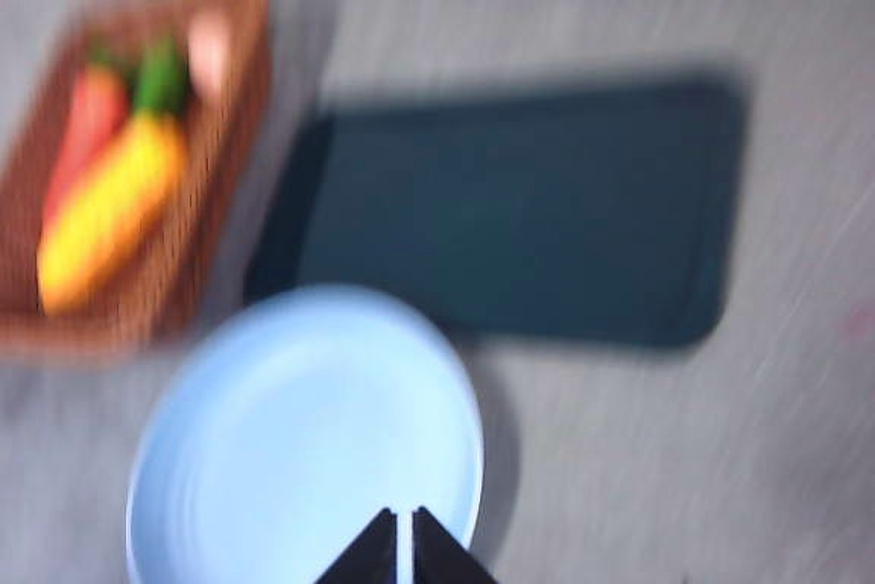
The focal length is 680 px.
> If the camera pans right, will the plate at pixel [301, 458] drift toward the middle of the frame?
no
> If a crop mistakenly cut the corn out of the photo, which half was kept, left or right?
right
